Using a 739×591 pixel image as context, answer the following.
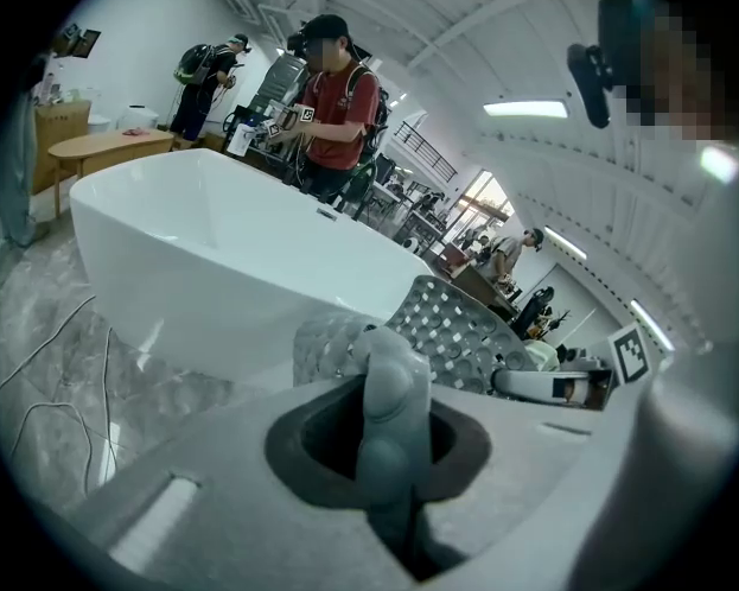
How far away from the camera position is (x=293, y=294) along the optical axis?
0.335m

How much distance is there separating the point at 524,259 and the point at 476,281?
4.606 metres

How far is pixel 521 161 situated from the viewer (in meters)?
2.078

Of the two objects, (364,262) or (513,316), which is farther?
(513,316)

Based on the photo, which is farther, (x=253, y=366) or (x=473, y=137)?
(x=473, y=137)

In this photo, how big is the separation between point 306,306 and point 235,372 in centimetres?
44.3

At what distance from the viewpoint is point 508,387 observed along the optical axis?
5.51 inches

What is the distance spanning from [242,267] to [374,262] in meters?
0.782

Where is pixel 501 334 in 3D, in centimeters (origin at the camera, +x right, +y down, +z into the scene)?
(14.9, 4.5, 17.4)

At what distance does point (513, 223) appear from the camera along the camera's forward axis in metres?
4.493

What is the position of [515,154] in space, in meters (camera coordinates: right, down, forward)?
(2.518, -2.406, 2.030)

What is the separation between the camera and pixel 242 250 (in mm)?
745

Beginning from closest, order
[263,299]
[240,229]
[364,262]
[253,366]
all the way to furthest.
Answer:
[263,299]
[253,366]
[240,229]
[364,262]

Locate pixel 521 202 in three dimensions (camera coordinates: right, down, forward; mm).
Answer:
(3701, -2241, 3235)

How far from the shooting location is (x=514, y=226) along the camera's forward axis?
4468mm

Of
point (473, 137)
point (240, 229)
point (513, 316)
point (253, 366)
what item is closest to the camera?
point (253, 366)

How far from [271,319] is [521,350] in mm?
445

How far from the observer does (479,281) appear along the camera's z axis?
1530mm

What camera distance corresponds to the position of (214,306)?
32.0cm

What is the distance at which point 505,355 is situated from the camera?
0.531 feet

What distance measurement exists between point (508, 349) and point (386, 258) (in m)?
0.902

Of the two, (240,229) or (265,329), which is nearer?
(265,329)

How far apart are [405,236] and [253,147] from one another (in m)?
3.044
